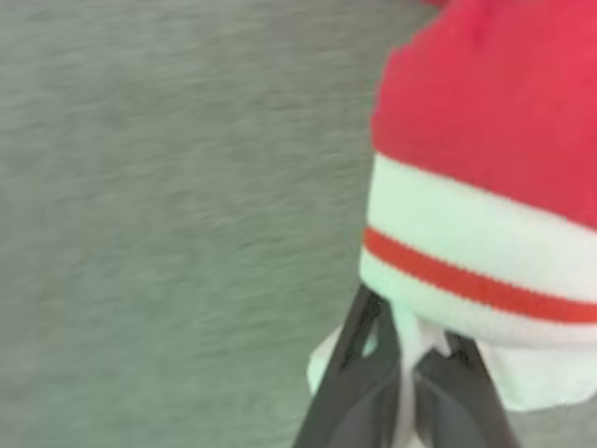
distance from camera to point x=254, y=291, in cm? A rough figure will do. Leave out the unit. 14
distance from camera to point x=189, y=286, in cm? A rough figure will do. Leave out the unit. 14
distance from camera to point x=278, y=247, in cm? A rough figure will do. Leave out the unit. 14
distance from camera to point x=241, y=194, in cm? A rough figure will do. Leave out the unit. 14
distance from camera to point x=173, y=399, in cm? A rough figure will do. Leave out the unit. 15
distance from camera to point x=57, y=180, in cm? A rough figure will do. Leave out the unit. 14
